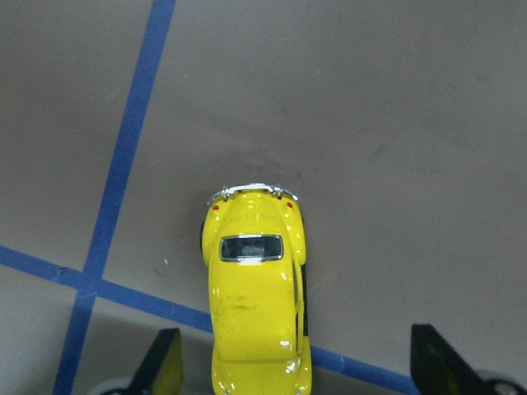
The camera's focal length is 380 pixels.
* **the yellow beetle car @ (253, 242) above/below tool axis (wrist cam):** up 4 cm
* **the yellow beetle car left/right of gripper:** left
